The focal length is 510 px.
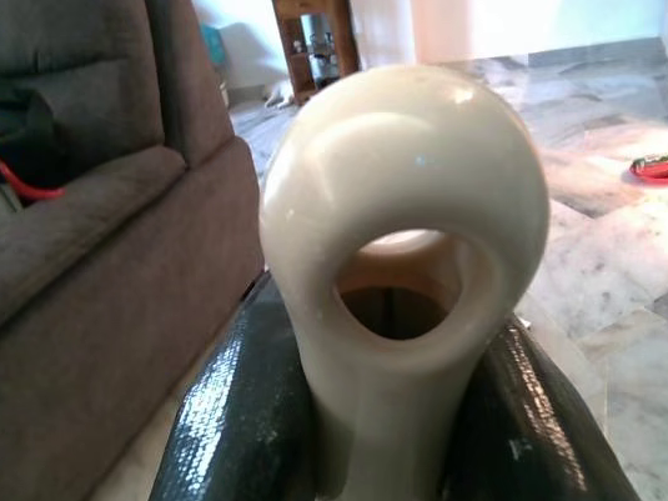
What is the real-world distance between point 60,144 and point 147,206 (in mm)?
191

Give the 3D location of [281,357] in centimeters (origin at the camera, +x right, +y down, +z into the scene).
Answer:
(-0.7, 1.4, 6.5)

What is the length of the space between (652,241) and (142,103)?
1.231m

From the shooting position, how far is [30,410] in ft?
2.638

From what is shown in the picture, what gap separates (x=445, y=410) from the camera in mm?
63

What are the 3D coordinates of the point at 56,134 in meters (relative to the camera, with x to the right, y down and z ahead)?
(-0.513, -0.215, 0.928)

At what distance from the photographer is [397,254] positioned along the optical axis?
6.5 centimetres

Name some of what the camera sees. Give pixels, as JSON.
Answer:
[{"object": "cream ring-topped handle", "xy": [406, 254]}]

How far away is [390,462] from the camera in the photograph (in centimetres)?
6.8

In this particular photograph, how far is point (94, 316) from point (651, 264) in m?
1.219

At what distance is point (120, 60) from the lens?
0.917m

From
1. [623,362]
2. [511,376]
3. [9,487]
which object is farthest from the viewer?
[623,362]

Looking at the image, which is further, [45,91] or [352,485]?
[45,91]

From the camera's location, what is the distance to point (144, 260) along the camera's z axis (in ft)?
3.051

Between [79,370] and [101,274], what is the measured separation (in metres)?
0.164

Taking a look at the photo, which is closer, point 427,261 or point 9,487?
point 427,261

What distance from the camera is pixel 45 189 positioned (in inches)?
35.88

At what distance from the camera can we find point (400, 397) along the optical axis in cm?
6.0
